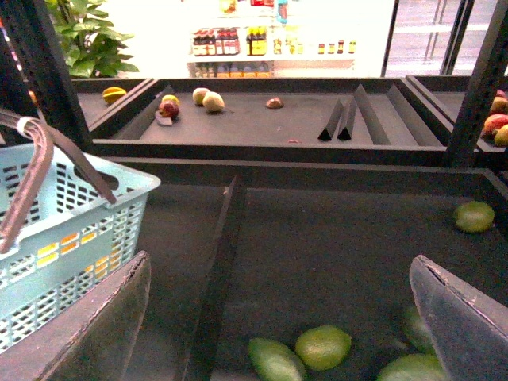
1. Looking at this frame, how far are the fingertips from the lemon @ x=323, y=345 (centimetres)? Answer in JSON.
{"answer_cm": 39.7}
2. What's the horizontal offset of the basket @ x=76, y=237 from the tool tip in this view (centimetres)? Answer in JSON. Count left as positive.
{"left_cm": 22.2}
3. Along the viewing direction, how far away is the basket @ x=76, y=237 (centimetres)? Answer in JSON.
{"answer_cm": 37.6}
